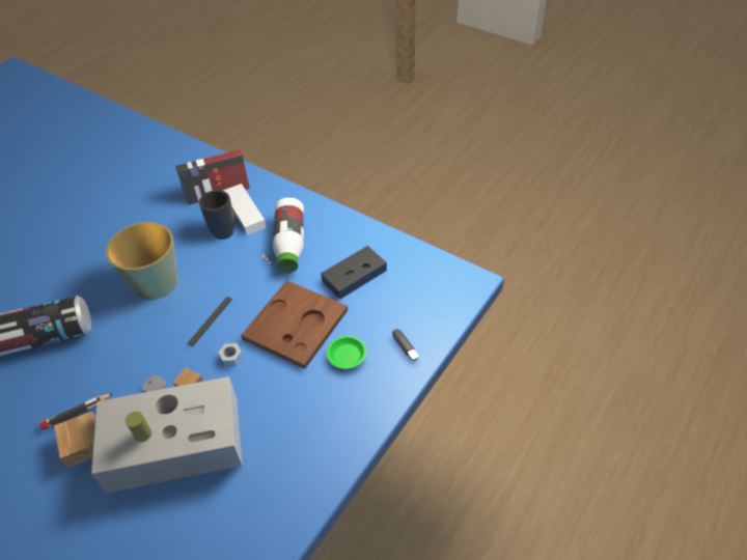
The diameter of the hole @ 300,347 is 0.015 m.
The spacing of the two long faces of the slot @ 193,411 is 0.012 m.
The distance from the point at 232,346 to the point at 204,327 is 0.061 m.
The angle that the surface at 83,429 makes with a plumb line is 90 degrees.
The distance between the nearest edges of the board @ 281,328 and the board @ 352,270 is 0.011 m.
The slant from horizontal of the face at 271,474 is 0 degrees.
